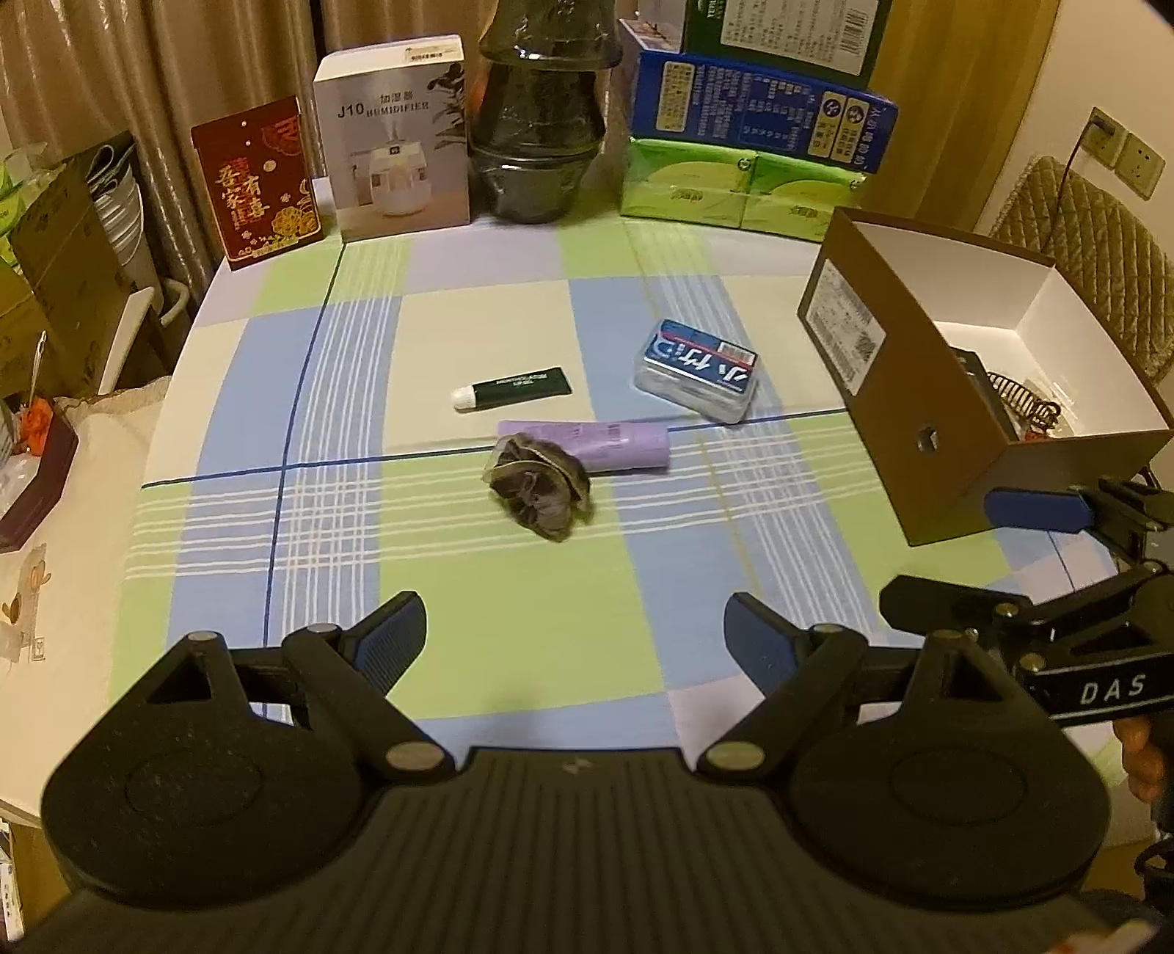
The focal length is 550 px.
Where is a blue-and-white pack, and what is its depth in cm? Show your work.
Location: (687, 365)
Edges: (644, 348), (752, 392)
Size in pixels = sqrt((752 - 644)^2 + (392 - 348)^2) = 117 px
Actual size: about 7.8 cm
Distance from the camera = focal length * actual size / size in pixels = 550 * 7.8 / 117 = 36.7 cm
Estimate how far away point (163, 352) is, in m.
1.062
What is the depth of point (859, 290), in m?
0.352
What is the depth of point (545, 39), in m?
0.335
